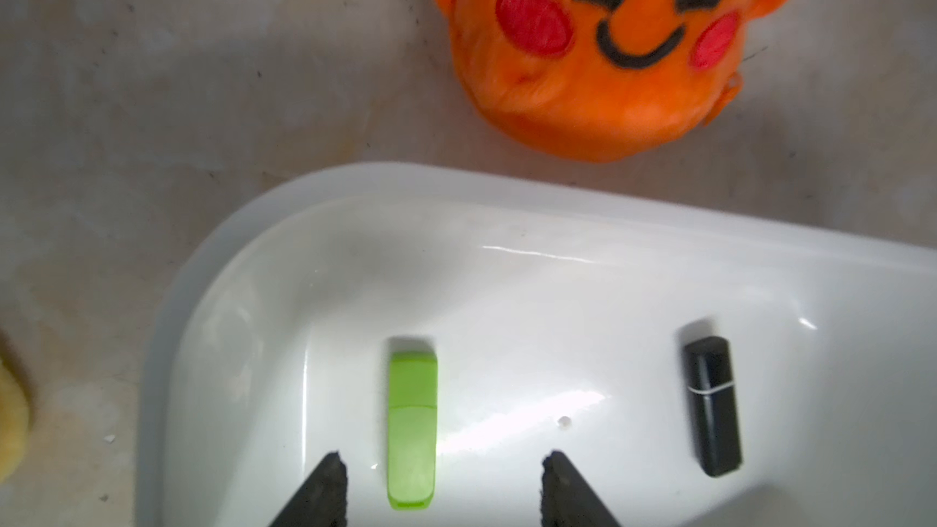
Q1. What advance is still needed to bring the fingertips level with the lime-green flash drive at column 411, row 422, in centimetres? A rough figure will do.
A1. 3 centimetres.

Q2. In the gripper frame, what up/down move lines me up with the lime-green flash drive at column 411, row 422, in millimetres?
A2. Down 22 millimetres.

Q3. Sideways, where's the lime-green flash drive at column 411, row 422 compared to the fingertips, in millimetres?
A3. Left 17 millimetres.

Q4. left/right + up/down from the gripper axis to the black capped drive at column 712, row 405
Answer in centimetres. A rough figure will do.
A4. Right 10 centimetres, then down 3 centimetres.

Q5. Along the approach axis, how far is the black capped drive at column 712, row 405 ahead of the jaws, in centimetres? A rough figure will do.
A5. 4 centimetres.

